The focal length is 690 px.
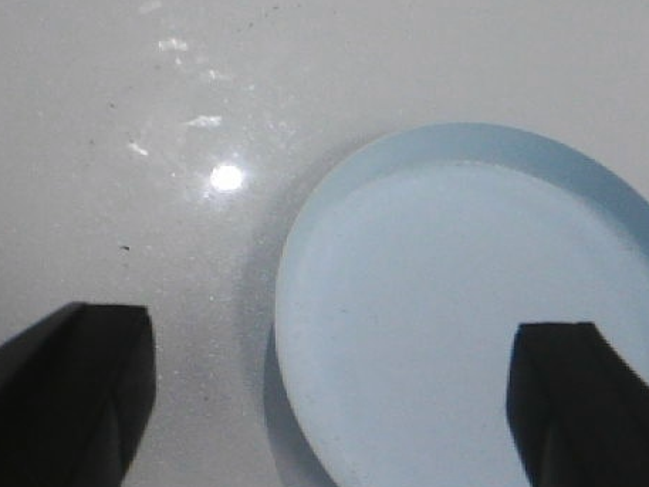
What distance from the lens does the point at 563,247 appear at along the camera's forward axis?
0.316m

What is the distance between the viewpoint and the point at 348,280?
0.955ft

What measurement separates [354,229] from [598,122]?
147 millimetres

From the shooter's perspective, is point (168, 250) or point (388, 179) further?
point (388, 179)

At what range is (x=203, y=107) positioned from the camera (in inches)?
12.54

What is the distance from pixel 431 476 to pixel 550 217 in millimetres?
131

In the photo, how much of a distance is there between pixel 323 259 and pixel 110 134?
108 mm

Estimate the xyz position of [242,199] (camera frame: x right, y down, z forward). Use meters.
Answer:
(-0.036, -0.019, 0.301)

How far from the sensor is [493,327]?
11.55 inches

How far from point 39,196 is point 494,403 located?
0.202m

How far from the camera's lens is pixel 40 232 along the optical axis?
28.2cm

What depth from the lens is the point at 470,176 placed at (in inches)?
12.80

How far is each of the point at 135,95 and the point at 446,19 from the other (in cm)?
16.7

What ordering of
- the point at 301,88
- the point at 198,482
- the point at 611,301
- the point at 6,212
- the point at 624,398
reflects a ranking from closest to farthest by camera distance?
the point at 624,398, the point at 198,482, the point at 6,212, the point at 611,301, the point at 301,88

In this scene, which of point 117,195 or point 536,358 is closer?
point 536,358

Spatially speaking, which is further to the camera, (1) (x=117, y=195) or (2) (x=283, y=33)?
(2) (x=283, y=33)

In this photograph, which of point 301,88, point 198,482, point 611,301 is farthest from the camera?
point 301,88

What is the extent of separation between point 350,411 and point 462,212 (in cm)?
10.5

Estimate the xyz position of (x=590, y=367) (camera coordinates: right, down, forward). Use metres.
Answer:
(0.037, 0.017, 0.097)

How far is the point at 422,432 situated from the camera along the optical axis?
0.270m

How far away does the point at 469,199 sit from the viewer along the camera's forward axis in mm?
319

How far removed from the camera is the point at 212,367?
27.0cm

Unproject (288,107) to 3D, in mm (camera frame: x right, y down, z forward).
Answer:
(-17, -64, 326)
